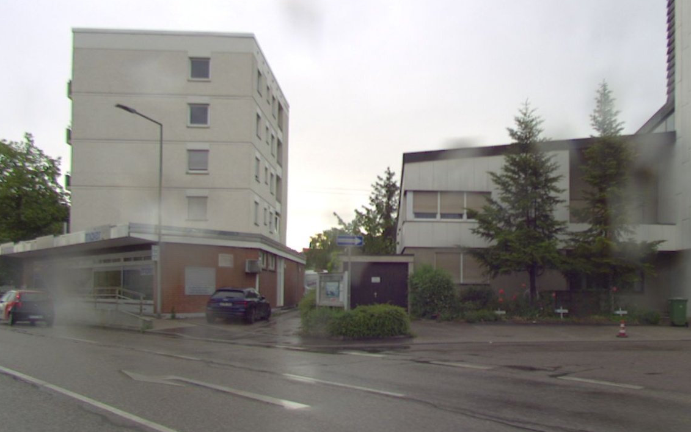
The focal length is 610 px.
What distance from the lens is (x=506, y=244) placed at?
23262 mm

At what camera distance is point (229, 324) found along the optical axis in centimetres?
2545

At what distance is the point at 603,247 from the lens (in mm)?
22352

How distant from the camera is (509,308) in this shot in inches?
912

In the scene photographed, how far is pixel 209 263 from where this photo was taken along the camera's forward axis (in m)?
28.9

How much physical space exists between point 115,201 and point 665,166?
30713 millimetres

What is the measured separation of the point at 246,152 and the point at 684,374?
103 ft

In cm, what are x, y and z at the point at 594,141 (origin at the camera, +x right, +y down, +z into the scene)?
(1138, -334, 2713)

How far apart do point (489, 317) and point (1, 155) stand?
153 ft

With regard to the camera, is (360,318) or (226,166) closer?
(360,318)

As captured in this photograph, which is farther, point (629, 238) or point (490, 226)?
point (629, 238)

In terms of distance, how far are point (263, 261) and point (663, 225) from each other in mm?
20037

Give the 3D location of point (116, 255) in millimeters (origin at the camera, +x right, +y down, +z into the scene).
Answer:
(-11002, 1933, 30990)

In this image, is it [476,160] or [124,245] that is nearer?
[476,160]

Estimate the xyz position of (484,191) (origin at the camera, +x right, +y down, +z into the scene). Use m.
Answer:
(6.34, -1.08, 27.26)

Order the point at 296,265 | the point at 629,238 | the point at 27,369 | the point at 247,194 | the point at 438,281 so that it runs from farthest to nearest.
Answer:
the point at 296,265 → the point at 247,194 → the point at 629,238 → the point at 438,281 → the point at 27,369

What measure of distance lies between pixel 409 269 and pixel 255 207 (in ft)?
57.0

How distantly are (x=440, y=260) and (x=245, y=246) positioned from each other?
9605 millimetres

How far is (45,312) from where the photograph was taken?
25.8 meters

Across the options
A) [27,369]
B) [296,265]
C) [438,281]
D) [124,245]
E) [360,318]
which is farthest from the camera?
[296,265]

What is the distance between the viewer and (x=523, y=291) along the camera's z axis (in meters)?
26.7

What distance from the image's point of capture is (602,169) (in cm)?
2416

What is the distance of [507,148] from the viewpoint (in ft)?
89.8
